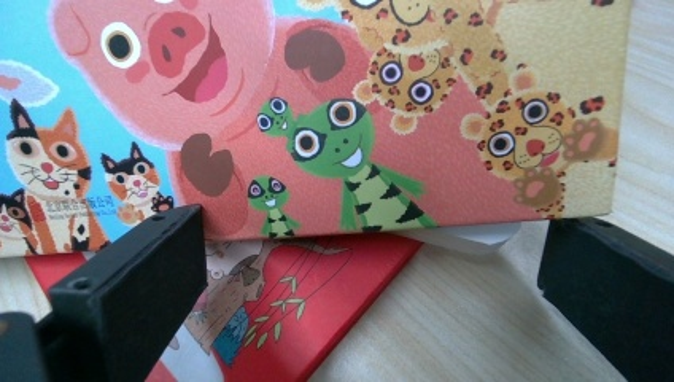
- How far off is the surface at (224, 363) from whoever took this picture (mm)? Format: JSON
- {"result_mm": 91}
- How far is the red book at (318, 279) from me, looking through this camera (mm)? Format: JSON
- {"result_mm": 98}
- Between the animal cover at (318, 102) and the red book at (318, 279), what's the distance (mm)? Format: JSON
- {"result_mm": 50}
- Please tell me the depth of the animal cover at (318, 102) as seen from the camera. (in mm) Format: JSON
- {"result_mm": 73}
- How far is it from the surface at (43, 34) over to the surface at (590, 277) (mm)? Format: JSON
- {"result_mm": 128}
